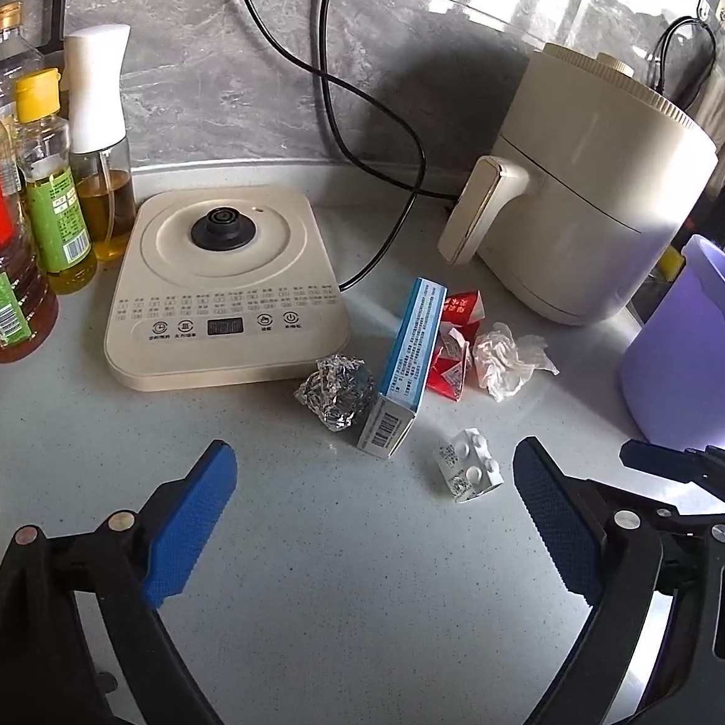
To push the crumpled foil ball near (338, 394) closer to the crumpled white tissue near (510, 360), which way in the camera image should the gripper shove it, right or left? right
Should I advise someone starting from the small white pill blister near (470, 465) to search to the left in the image for the crumpled foil ball near (338, 394)? yes
Once the photo is flipped left to right, which side of the frame holds the crumpled white tissue near (510, 360), left or right? left
Which way do you tap the small white pill blister near (470, 465), left or right in this view, to open the gap between it and the cream air fryer near (590, 191)? left
